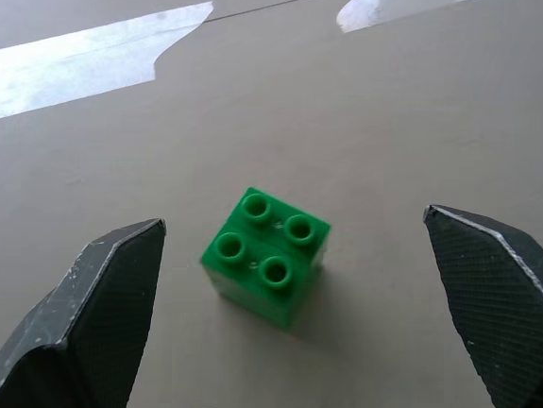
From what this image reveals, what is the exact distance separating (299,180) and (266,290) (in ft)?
0.22

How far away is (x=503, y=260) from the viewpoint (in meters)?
0.07

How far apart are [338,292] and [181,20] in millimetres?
189

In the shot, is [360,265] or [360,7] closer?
[360,265]

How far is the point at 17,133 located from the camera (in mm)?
190

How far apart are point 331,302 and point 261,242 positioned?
39mm

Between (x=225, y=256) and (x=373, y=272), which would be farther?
(x=373, y=272)

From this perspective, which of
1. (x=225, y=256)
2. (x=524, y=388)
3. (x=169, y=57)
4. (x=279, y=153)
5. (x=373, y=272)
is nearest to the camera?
(x=524, y=388)

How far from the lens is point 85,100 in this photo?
199mm

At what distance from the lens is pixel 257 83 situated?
0.646ft

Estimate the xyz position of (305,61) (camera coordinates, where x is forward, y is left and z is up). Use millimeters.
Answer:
(204, -18, 77)

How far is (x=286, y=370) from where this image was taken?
12.4 cm

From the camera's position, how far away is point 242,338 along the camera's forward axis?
12.9cm

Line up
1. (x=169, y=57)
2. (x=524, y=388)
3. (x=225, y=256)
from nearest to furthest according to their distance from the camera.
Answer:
1. (x=524, y=388)
2. (x=225, y=256)
3. (x=169, y=57)

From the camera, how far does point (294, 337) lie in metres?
0.13

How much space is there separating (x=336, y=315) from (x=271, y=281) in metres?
0.04

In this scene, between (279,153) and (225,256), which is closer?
(225,256)

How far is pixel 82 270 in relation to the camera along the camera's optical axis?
66mm

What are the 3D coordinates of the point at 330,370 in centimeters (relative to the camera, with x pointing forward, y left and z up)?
(12.3, -2.0, -5.5)

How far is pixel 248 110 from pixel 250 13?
0.08 meters

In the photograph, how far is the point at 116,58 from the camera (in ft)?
0.70

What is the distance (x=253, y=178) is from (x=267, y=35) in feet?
0.33

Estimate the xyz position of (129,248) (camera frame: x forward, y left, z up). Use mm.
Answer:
(76, 29, -9)
